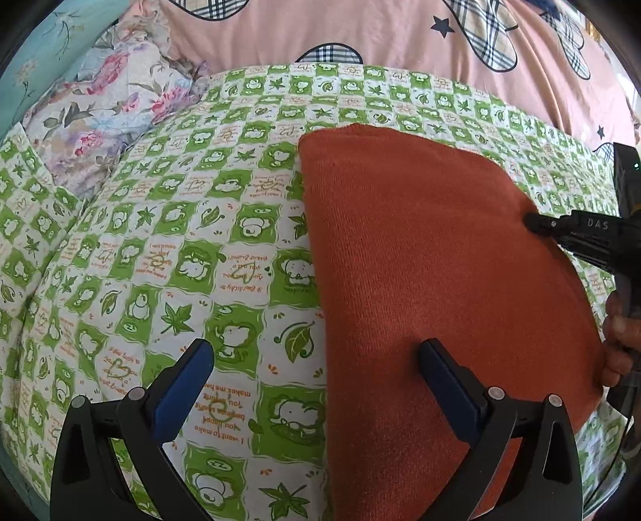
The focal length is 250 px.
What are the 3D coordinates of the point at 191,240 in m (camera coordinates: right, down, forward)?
(-0.102, -0.024, 0.185)

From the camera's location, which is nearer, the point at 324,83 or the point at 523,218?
the point at 523,218

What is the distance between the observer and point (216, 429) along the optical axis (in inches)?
4.38

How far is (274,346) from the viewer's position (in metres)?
0.141

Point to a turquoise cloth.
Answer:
[43,52]

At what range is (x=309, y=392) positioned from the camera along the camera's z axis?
0.127 meters

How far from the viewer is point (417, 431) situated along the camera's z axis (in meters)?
0.083

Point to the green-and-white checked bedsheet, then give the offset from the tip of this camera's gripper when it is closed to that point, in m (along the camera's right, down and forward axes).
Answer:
(180, 249), offset (-0.110, -0.051, 0.050)

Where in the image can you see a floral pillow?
(104, 116)

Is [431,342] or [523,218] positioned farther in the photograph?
[523,218]

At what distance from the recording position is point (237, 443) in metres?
0.108

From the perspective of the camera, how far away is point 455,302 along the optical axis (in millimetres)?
114

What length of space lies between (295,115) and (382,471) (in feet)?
1.163

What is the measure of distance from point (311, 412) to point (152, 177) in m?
0.303

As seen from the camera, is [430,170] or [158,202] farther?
[158,202]

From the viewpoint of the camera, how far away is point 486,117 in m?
0.301

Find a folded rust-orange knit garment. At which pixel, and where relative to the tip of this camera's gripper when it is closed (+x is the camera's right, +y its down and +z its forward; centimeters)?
[433,256], offset (6.7, -4.2, -0.2)

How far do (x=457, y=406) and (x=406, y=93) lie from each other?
437 millimetres

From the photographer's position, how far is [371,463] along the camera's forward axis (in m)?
0.079

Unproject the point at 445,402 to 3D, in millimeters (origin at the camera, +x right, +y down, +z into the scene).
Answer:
(51, 52, 77)

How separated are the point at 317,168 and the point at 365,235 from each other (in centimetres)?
7.5
